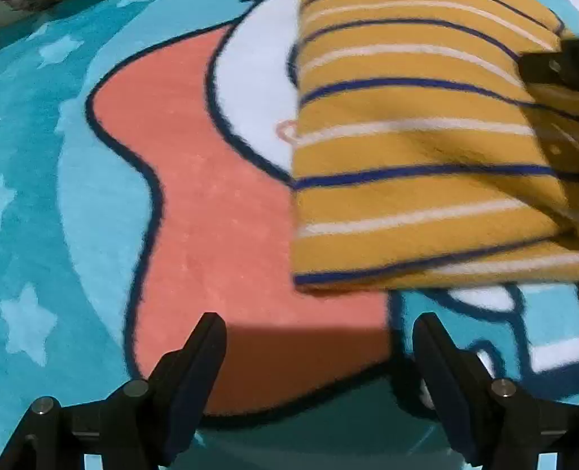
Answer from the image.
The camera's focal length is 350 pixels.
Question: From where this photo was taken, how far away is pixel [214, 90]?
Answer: 8.3 in.

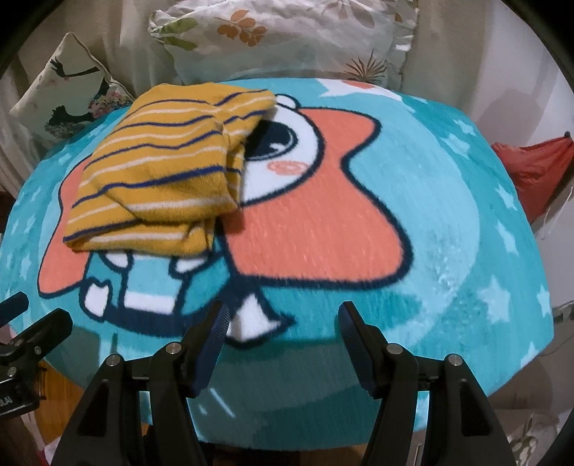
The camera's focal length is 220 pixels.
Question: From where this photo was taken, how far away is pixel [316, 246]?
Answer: 6.5 in.

